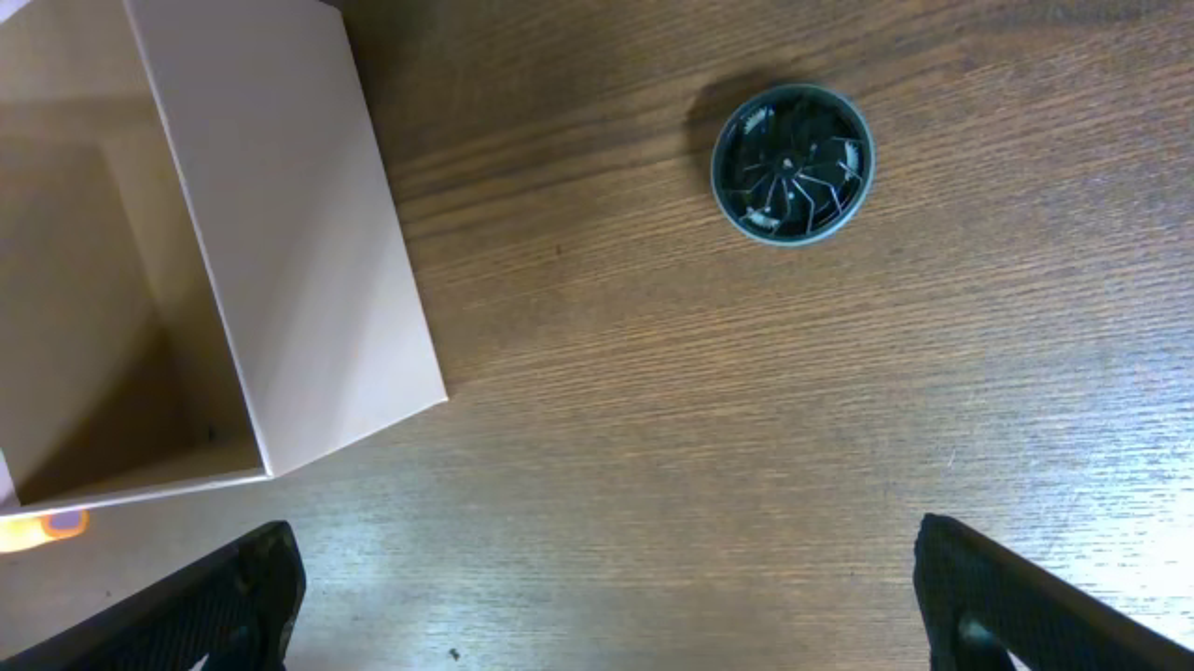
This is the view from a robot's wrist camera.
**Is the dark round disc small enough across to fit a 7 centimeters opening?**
Yes

